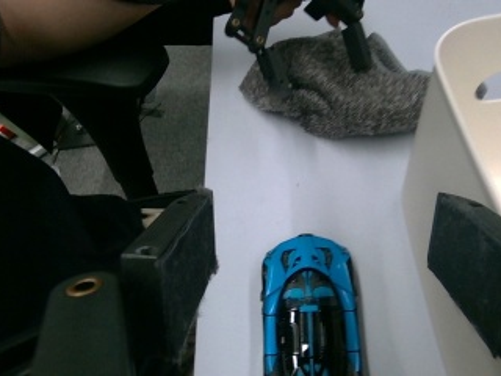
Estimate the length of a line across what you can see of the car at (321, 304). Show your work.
Real size ≈ 6.4 cm
Edges: (262, 306), (355, 304)
Apparent size = √((355 - 262)² + (306 - 304)²) = 93 px
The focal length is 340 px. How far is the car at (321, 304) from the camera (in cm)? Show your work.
Depth = focal length · real size / apparent size = 340 · 6.4 / 93 = 23.4 cm
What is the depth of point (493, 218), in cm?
8.4
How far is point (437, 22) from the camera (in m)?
0.422
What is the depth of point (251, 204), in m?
0.306
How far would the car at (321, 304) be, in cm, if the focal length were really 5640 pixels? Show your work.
Depth = focal length · real size / apparent size = 5640 · 6.4 / 93 = 388.1 cm
